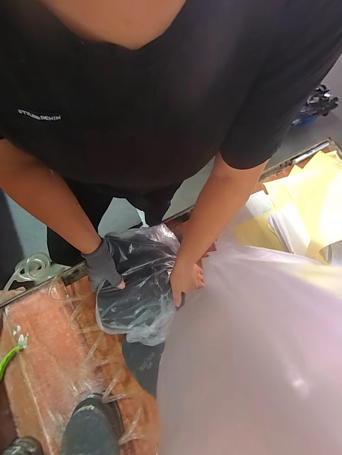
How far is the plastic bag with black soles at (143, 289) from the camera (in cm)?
46.3
